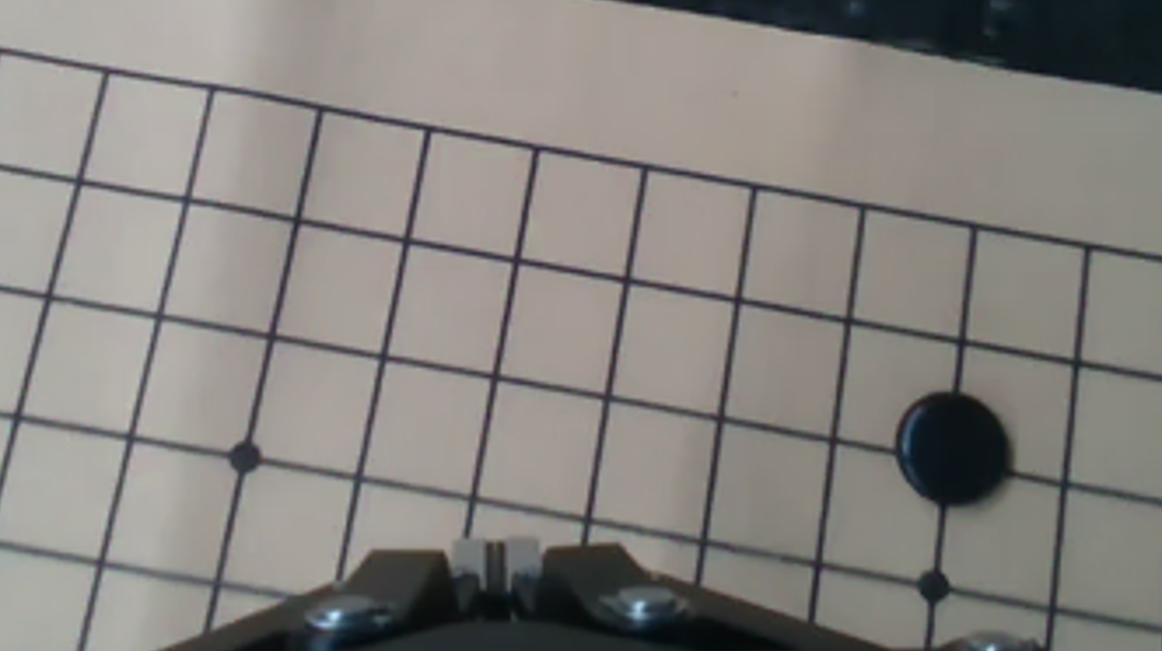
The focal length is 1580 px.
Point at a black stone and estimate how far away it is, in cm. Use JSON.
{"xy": [953, 442], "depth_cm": 31.0}
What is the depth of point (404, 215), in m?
0.320
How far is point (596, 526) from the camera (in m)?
0.306
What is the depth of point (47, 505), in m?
0.306
